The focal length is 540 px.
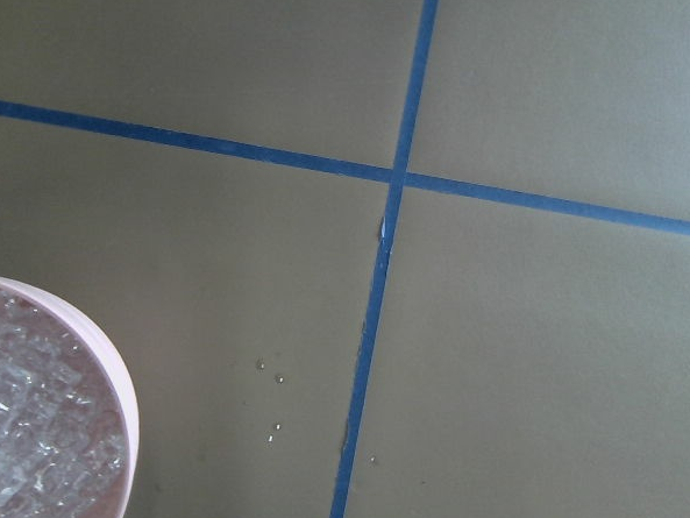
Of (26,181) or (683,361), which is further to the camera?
(683,361)

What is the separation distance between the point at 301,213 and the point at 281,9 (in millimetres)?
140

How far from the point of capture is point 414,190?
15.19 inches

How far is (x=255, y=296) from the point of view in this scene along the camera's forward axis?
38.3cm

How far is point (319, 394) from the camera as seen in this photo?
39.3 centimetres

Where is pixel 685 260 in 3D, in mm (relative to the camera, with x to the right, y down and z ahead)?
(260, 1, 408)

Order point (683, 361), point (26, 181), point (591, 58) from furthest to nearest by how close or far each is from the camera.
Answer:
point (683, 361) > point (591, 58) > point (26, 181)

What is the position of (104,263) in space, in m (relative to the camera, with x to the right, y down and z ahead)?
(-0.166, 0.003, 0.372)

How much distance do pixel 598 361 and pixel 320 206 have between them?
24.1 cm

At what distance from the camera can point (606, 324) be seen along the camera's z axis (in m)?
0.407

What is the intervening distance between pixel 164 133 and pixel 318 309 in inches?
6.37

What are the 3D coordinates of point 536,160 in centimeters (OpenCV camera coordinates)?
(14.0, -7.2, 39.1)

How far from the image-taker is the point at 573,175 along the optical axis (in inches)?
15.52

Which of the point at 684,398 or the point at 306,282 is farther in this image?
the point at 684,398

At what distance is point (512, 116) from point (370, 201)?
12.0 centimetres

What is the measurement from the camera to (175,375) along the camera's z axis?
1.258 feet

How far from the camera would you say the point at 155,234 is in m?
0.374

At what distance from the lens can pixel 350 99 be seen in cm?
37.7

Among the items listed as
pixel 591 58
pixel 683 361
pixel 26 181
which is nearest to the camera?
pixel 26 181

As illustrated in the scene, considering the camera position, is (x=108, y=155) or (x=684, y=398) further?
(x=684, y=398)

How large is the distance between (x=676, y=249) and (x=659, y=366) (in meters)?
0.091

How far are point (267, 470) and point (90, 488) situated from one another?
0.386ft

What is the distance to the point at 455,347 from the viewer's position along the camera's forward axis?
0.399 meters
